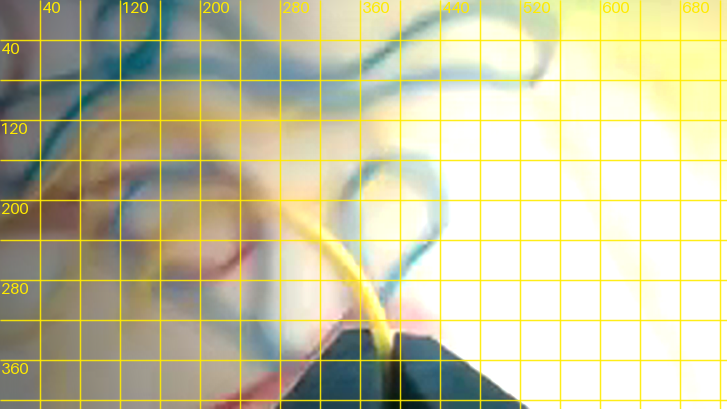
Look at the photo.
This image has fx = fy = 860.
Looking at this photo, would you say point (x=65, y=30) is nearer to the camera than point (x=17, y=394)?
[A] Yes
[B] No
B
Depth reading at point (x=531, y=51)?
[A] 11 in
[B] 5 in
A
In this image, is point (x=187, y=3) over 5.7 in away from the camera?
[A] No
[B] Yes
B
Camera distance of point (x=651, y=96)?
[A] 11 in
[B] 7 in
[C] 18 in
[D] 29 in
A
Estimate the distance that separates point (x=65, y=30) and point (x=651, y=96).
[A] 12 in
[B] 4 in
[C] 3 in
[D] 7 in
D
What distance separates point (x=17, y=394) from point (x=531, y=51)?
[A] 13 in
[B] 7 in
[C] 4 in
B
